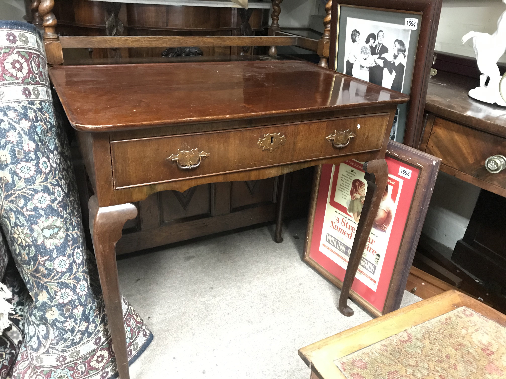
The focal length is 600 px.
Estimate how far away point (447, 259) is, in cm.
211.6
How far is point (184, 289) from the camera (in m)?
1.926
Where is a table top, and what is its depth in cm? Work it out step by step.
Pixel: (204, 93)
Endpoints: (59, 96), (406, 96)
Apparent size = 406 − 59 = 347 px
Actual size ≈ 83.1 cm
Distance = focal length × actual size / apparent size = 600 × 83.1 / 347 = 143.7 cm
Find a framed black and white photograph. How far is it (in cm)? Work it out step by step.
Pixel: (379, 50)
Endpoints: (359, 7), (403, 138)
Apparent size = √((403 − 359)² + (138 − 7)²) = 138 px
Actual size ≈ 37.6 cm
Distance = focal length × actual size / apparent size = 600 × 37.6 / 138 = 163.5 cm
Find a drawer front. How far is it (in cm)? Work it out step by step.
Pixel: (238, 148)
Endpoints: (112, 167), (385, 128)
Apparent size = √((385 − 112)² + (167 − 128)²) = 276 px
Actual size ≈ 62.3 cm
Distance = focal length × actual size / apparent size = 600 × 62.3 / 276 = 135.4 cm
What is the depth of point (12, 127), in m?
1.342
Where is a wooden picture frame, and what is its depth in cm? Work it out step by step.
Pixel: (407, 234)
Endpoints: (350, 296), (423, 152)
Apparent size = √((423 − 350)² + (296 − 152)²) = 161 px
Actual size ≈ 44.9 cm
Distance = focal length × actual size / apparent size = 600 × 44.9 / 161 = 167.3 cm
